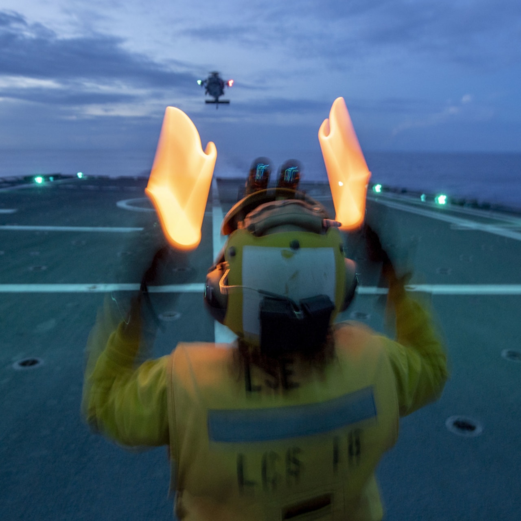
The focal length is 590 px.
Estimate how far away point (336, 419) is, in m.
1.028
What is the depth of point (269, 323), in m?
0.960
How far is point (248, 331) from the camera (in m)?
1.028
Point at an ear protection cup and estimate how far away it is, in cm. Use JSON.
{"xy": [215, 293], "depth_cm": 109.1}
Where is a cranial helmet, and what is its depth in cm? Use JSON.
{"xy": [280, 272], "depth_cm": 98.6}
